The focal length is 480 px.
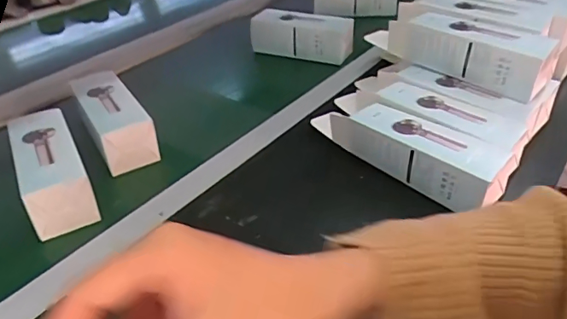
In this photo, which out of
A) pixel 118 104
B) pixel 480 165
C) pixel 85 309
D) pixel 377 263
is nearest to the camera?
pixel 85 309

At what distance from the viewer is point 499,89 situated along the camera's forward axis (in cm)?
56.7

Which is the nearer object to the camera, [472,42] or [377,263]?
[377,263]

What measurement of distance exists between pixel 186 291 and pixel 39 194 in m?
0.322

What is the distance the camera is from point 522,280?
0.919 feet

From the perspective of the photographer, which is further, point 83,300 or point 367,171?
point 367,171

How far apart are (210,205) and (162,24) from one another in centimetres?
88.0

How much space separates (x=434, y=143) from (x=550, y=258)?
0.686 feet

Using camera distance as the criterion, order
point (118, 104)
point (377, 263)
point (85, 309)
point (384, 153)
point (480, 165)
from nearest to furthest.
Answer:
point (85, 309) → point (377, 263) → point (480, 165) → point (384, 153) → point (118, 104)

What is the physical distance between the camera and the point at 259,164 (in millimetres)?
535

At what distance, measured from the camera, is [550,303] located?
285 millimetres

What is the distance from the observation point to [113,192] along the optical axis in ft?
1.772

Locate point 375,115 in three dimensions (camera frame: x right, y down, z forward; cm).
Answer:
(10.0, -4.8, 52.7)

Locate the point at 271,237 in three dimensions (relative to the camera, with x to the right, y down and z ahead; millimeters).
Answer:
(-11, 78, 478)

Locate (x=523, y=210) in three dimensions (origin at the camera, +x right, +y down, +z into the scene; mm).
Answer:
(154, 32, 308)

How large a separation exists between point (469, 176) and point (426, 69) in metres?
0.204

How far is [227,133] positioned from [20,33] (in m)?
0.685

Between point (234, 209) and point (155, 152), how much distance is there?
132mm

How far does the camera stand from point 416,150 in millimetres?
484

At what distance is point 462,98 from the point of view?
0.562 metres

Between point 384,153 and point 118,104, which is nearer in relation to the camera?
point 384,153

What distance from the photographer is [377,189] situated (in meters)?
0.525

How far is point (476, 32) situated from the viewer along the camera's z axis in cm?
56.8
